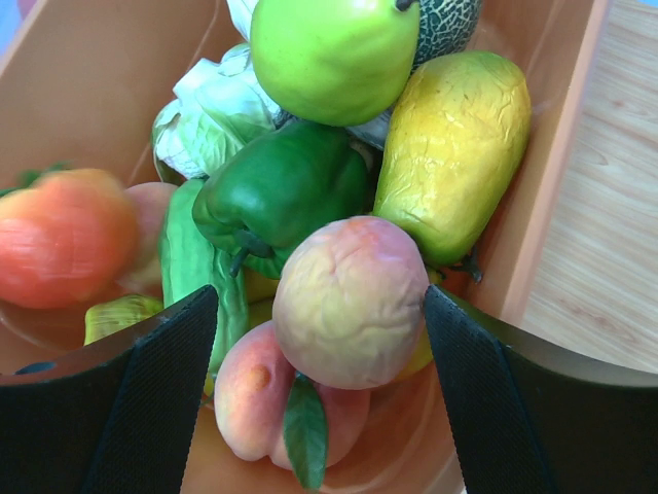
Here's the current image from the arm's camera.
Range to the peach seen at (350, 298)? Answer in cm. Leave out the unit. 13.9
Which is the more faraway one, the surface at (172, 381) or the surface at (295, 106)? surface at (295, 106)
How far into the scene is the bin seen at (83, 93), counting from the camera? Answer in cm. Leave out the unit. 24.6
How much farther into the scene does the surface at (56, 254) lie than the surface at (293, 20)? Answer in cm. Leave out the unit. 3.7
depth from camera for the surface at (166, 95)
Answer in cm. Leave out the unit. 30.6
